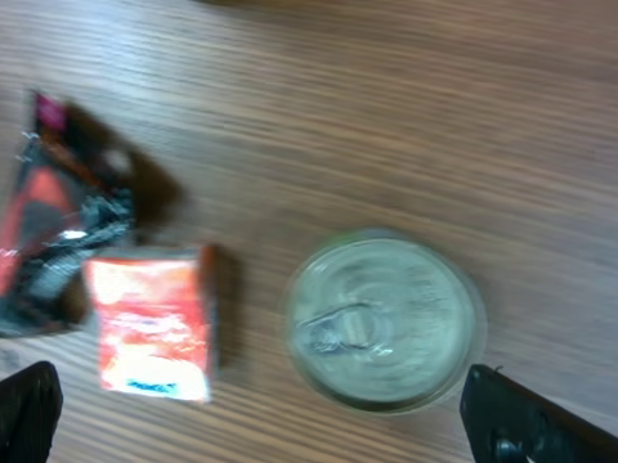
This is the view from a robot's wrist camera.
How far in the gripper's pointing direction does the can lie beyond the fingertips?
96 mm.
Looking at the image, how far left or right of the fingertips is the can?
Right 58 mm.
